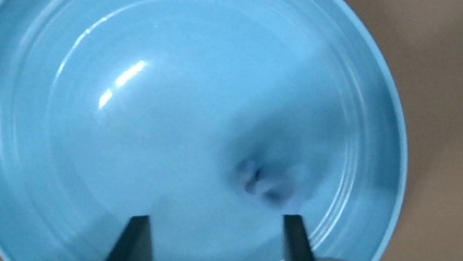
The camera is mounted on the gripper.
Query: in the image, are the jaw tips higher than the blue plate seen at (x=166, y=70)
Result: No.
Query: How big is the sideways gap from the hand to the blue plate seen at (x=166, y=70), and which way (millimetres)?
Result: 24 mm to the left.
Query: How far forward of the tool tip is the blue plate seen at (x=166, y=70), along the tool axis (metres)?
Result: 0.036 m.
